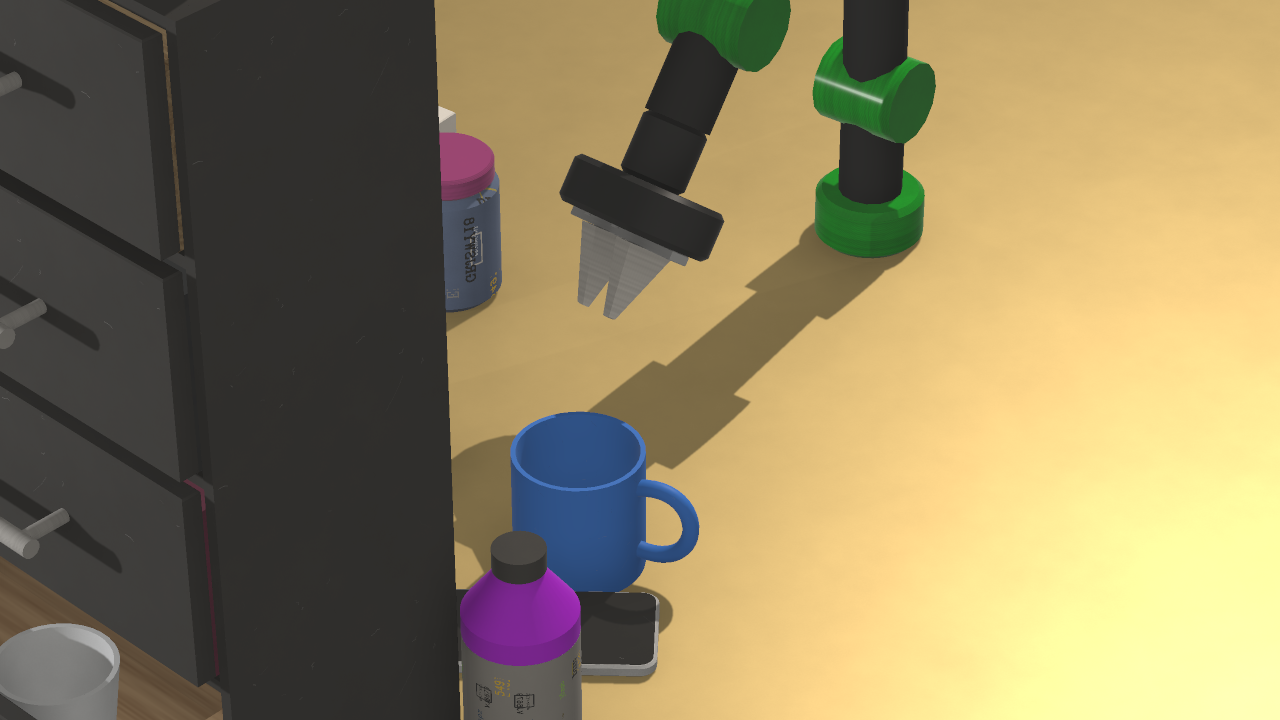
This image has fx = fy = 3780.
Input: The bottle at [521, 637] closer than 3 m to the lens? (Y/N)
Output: Y
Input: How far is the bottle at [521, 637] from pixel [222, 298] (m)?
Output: Close to 0.31 m.
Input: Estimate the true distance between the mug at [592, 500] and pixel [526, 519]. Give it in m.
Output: Just about 0.05 m.
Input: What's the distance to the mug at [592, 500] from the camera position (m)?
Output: The camera is 2.15 m from the mug at [592, 500].
